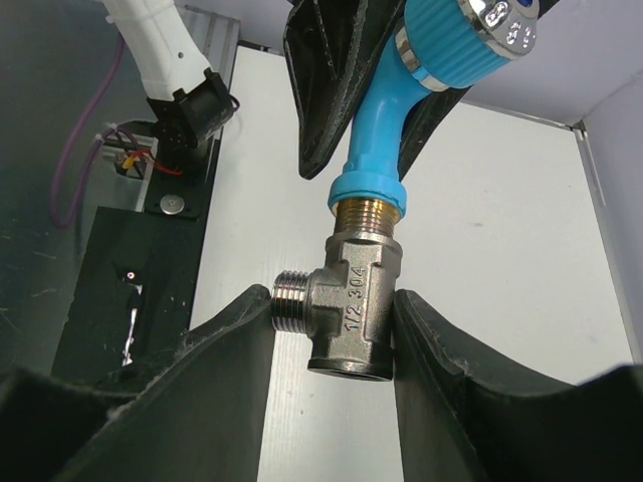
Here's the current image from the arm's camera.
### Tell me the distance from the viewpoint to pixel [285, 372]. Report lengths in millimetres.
It's about 536 mm away.

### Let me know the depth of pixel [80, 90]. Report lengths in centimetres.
Somewhere near 61.5 cm.

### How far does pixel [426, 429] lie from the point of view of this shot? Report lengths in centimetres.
Close to 8.7 cm.

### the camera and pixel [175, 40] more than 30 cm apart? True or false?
True.

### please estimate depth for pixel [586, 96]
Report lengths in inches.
I'd say 33.8 in.

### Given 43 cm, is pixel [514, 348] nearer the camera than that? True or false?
False.

